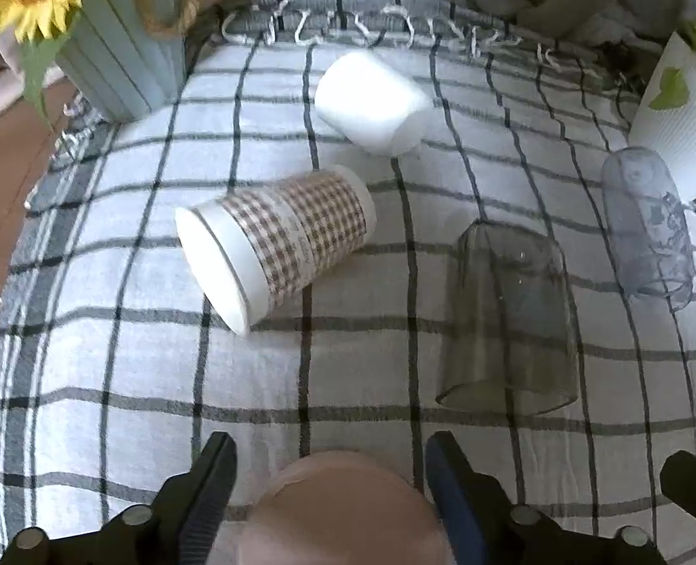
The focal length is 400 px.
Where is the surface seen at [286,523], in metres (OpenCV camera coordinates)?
(-0.016, 0.061, 0.086)

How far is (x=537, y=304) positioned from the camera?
6.98 inches

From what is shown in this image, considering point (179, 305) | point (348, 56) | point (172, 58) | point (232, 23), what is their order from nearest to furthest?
point (179, 305) < point (348, 56) < point (172, 58) < point (232, 23)

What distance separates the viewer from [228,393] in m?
0.201

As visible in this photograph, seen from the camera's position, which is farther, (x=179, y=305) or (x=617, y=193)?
(x=617, y=193)

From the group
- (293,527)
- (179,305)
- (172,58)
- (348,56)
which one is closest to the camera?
(293,527)

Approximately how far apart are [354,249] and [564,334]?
0.399ft

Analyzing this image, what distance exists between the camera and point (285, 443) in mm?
191

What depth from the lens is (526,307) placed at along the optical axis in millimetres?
176

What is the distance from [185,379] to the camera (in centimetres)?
20.3

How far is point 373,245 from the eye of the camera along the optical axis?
0.249m

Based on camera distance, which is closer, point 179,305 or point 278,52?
point 179,305

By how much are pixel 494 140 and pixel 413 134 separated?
90mm

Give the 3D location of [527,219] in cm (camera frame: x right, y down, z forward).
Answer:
(13.3, -5.0, 27.0)

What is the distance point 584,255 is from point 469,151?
121 mm

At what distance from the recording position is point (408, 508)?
8.9cm

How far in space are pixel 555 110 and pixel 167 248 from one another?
385mm

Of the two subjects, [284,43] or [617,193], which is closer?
[617,193]

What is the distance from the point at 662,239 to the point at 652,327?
75mm

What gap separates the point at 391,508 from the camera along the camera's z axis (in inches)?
3.49

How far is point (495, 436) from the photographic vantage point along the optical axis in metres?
0.198

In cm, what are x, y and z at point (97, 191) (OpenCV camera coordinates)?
(-19.8, -8.1, 26.6)

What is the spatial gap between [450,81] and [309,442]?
13.47 inches
